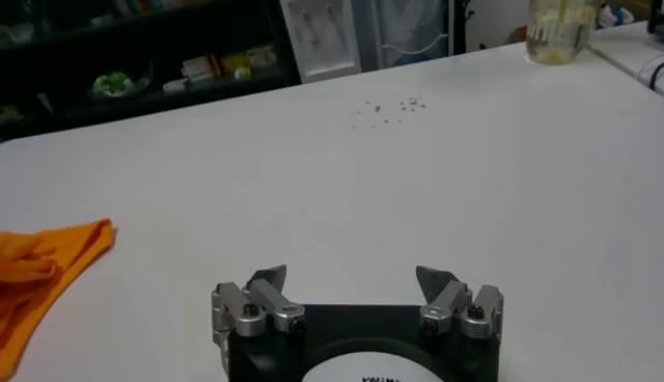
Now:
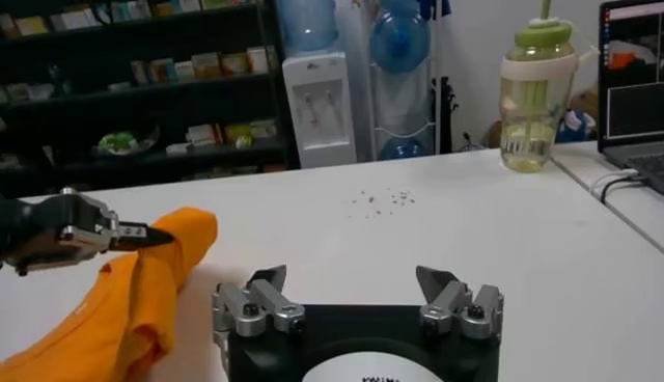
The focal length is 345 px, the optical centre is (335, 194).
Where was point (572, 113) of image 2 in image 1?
[607, 9]
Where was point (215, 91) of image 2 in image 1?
[205, 18]
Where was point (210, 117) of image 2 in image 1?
[203, 48]
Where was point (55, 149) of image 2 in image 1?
[50, 96]
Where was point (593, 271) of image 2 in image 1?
[640, 163]
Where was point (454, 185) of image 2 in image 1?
[473, 85]
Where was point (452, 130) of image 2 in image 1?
[467, 41]
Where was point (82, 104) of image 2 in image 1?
[67, 44]
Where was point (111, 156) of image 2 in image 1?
[108, 98]
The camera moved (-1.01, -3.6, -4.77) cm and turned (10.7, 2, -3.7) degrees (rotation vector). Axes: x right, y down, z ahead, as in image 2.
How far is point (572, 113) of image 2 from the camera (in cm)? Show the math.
Same point in image 1: (607, 9)
Lens distortion: small
Without the rotation = (607, 9) rotated by (-10.7, -2, 3.7) degrees = (578, 104)
Shift in y = 104 - 113 = -9 px, too small to triangulate
Depth ~ 169.1 cm
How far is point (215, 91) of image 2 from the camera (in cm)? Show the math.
Same point in image 1: (205, 18)
Lens distortion: small
Without the rotation = (205, 18) rotated by (-10.7, -2, 3.7) degrees = (210, 84)
Shift in y = 84 - 91 = -7 px, too small to triangulate
Depth ~ 197.5 cm
